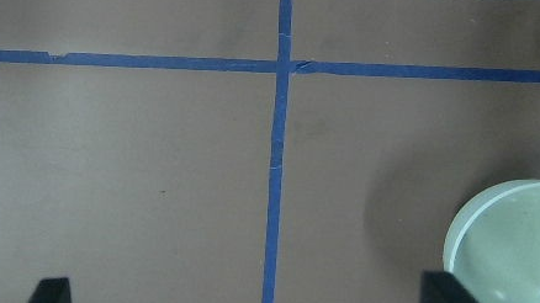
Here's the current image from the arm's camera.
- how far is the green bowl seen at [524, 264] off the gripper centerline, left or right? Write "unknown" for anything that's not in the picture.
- Right by 25.9 centimeters.
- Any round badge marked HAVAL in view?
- No.
